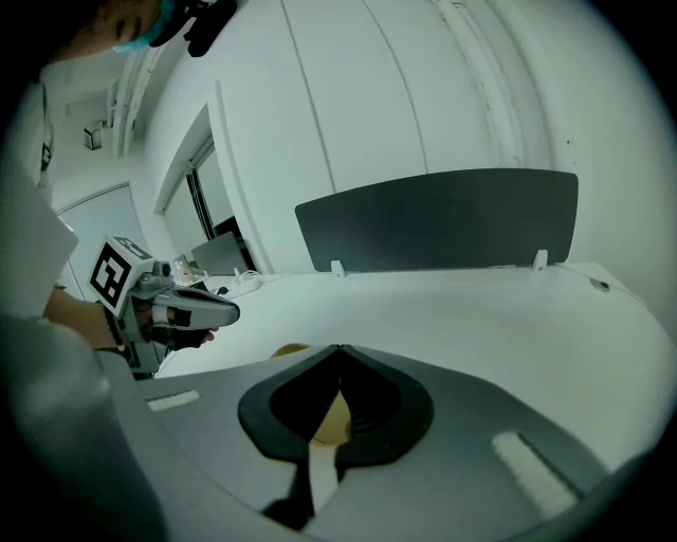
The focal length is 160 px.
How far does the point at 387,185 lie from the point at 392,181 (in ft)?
0.052

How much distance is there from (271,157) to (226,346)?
67.7cm

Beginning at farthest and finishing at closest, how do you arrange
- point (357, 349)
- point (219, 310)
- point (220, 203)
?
1. point (220, 203)
2. point (219, 310)
3. point (357, 349)

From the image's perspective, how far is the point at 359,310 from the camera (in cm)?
35.4

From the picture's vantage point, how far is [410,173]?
0.409 metres

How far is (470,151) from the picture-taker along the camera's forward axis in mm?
314

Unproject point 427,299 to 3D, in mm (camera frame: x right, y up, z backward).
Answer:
(193, -68, -324)

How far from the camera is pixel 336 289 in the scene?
45.8cm

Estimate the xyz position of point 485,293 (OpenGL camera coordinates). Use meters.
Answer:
(0.315, -0.055, -0.277)

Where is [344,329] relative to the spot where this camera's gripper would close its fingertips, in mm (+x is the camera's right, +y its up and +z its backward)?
(15, -72, -208)

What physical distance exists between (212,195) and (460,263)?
1608mm

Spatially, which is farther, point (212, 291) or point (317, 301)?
point (212, 291)

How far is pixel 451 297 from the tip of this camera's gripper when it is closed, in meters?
0.315

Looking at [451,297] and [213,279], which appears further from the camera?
[213,279]

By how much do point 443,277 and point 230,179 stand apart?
3.144 feet

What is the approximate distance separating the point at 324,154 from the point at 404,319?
1.783 feet

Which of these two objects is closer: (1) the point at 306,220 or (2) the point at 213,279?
(1) the point at 306,220

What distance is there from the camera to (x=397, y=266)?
0.439m

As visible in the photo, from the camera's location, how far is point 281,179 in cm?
56.6

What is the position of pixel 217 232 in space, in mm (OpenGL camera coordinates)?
(-1082, 317, -1185)

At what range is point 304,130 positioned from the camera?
0.448 meters

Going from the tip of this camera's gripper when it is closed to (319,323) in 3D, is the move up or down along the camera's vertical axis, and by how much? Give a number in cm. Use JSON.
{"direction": "down", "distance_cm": 7.1}

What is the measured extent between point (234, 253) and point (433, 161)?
0.919 m

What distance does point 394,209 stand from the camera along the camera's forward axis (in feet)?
1.192

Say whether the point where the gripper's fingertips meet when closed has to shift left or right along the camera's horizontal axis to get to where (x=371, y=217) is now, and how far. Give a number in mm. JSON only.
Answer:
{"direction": "right", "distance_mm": 87}

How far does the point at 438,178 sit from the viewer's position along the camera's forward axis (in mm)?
289

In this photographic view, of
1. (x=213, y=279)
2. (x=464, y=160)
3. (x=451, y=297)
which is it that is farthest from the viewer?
(x=213, y=279)
